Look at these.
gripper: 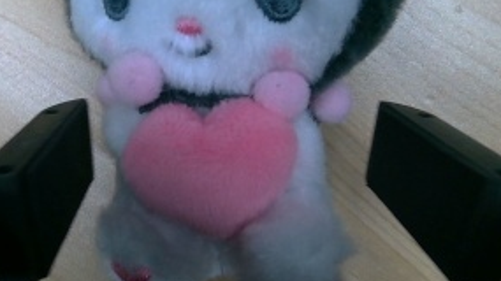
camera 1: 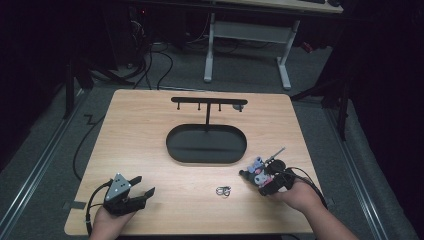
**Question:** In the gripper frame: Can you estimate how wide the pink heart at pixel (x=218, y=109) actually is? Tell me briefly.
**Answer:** About 2.7 cm.

